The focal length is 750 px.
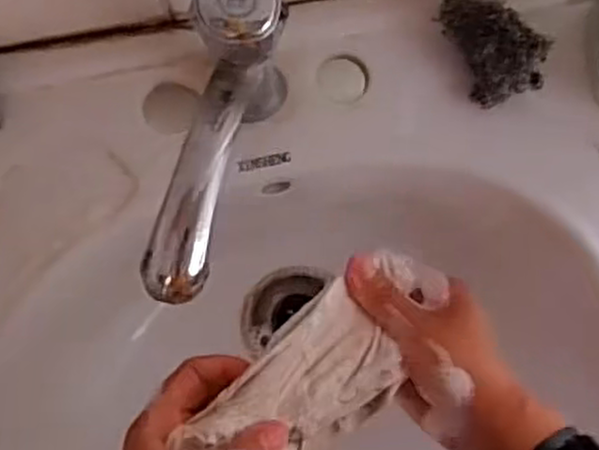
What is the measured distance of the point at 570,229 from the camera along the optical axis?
0.470 metres

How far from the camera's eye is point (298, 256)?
0.573 metres

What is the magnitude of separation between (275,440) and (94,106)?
220mm

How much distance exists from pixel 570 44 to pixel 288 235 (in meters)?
0.243

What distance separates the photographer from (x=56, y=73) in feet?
1.477

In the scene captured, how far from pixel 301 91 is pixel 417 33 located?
0.264ft

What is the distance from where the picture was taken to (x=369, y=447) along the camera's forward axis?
1.828 feet

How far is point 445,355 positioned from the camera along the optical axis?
389 mm

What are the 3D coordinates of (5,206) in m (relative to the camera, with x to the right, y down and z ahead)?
(-0.167, -0.010, 0.454)

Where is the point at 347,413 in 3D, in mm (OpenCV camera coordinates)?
(26, 100, 395)

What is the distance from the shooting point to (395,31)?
0.461 m

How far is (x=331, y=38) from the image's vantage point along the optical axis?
1.513 feet

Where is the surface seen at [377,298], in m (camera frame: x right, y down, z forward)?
(0.044, 0.041, 0.414)

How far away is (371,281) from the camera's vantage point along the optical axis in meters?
0.415

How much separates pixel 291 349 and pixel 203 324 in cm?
16.0

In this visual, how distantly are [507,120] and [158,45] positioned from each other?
218 millimetres

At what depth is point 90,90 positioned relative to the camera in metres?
0.453

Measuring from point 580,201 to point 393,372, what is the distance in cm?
17.7
